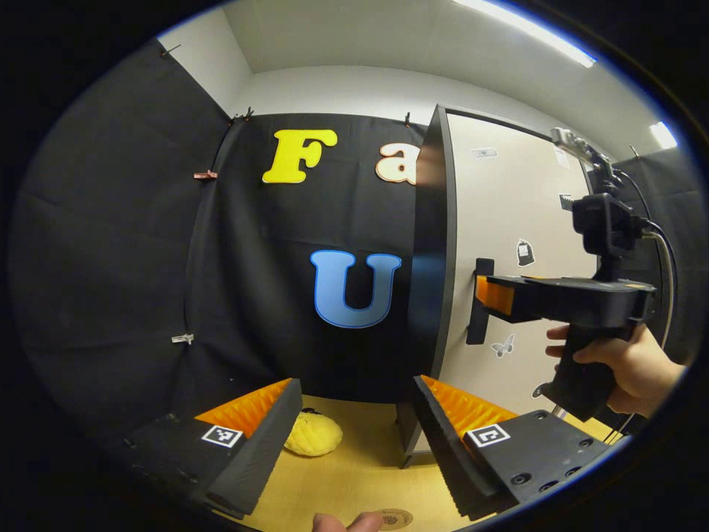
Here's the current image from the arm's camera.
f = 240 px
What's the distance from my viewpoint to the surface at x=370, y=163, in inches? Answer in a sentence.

Seen from the camera, the surface at x=370, y=163 lies at a depth of 35.8in.

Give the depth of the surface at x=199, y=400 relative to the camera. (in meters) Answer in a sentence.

The surface at x=199, y=400 is at a depth of 0.601m.

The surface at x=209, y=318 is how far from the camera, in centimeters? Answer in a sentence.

Seen from the camera, the surface at x=209, y=318 lies at a depth of 72.3cm.

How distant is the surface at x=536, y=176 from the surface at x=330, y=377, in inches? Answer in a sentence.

The real-world distance between the surface at x=330, y=377 and the surface at x=536, y=176 is approximately 39.3in.

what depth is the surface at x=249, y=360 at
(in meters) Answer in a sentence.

Seen from the camera, the surface at x=249, y=360 lies at a depth of 0.794m.

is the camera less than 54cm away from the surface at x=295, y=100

no

